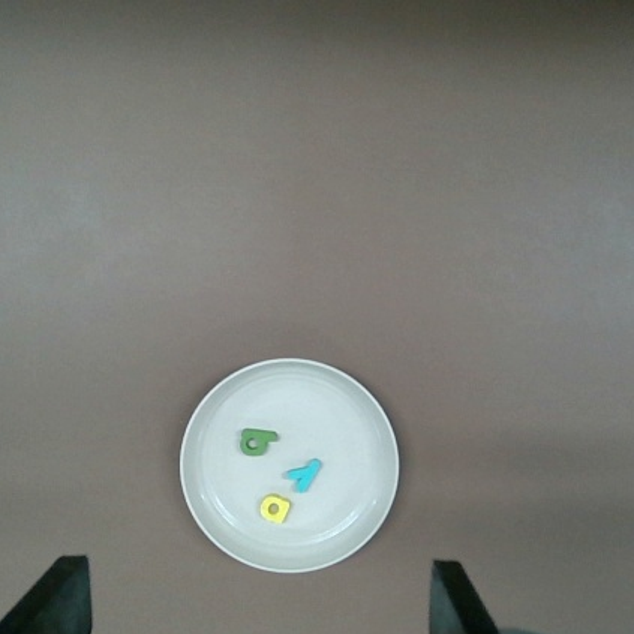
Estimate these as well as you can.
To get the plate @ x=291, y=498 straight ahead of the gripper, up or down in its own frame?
Move the gripper down.
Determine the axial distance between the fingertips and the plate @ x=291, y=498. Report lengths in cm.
The plate @ x=291, y=498: 37.3 centimeters.
